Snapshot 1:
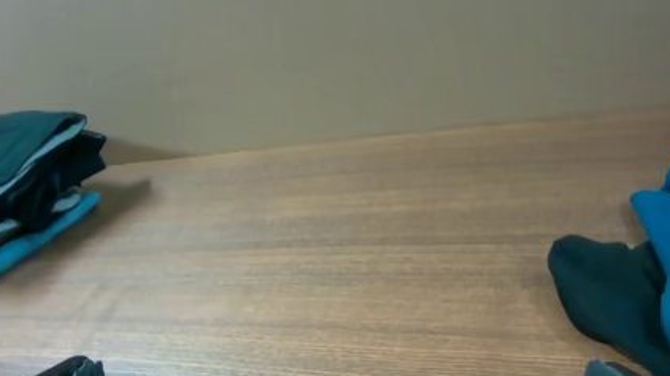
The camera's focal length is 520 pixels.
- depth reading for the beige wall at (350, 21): 57.6 centimeters
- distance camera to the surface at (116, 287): 49.3 centimeters
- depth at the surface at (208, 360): 37.3 centimeters
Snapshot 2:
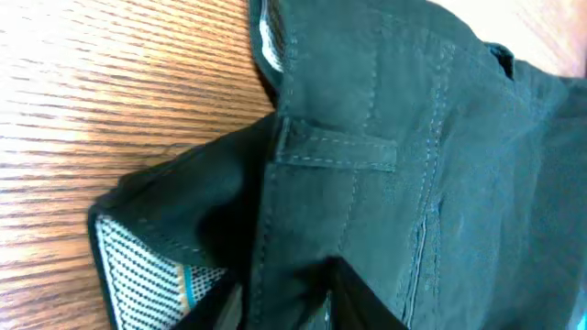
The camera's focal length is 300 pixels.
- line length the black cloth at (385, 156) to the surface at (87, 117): 10.6 centimeters
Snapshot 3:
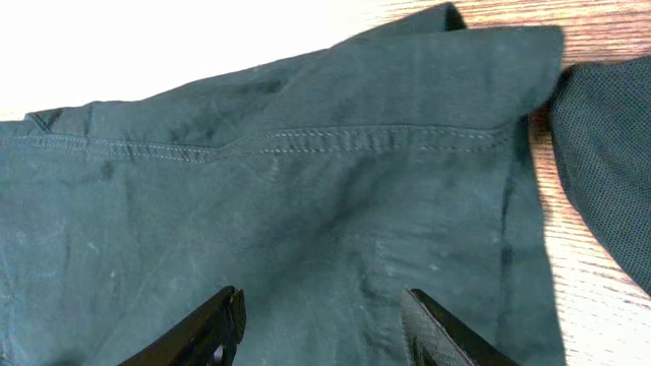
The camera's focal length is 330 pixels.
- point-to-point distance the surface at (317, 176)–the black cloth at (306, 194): 1.2 centimeters
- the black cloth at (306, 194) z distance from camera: 17.3 centimeters
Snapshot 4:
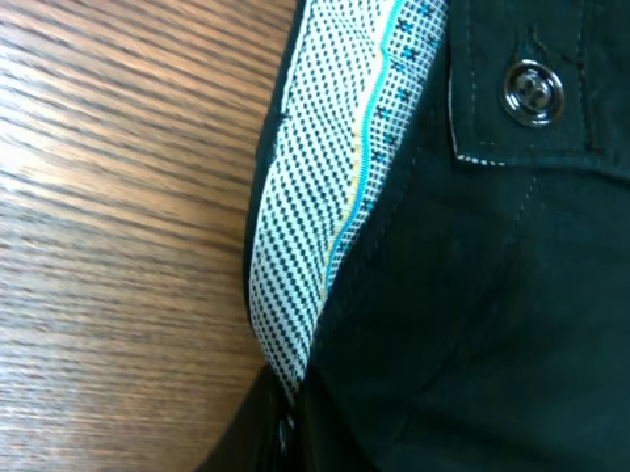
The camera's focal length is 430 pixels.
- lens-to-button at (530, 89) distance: 10.7 centimeters
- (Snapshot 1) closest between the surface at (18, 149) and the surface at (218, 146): The surface at (18, 149)
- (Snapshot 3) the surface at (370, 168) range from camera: 16.2 centimeters
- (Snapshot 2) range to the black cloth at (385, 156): 12.8 centimeters
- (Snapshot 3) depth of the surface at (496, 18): 14.1 centimeters
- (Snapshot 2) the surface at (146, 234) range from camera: 8.1 centimeters
